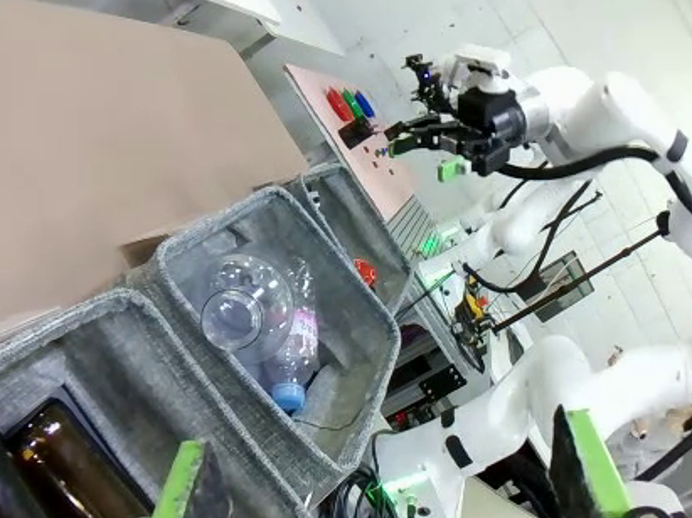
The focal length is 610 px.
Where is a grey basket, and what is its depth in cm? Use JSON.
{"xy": [354, 320], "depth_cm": 69.3}
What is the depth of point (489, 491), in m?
1.191
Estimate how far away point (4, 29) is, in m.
0.483
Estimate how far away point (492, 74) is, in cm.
75.9
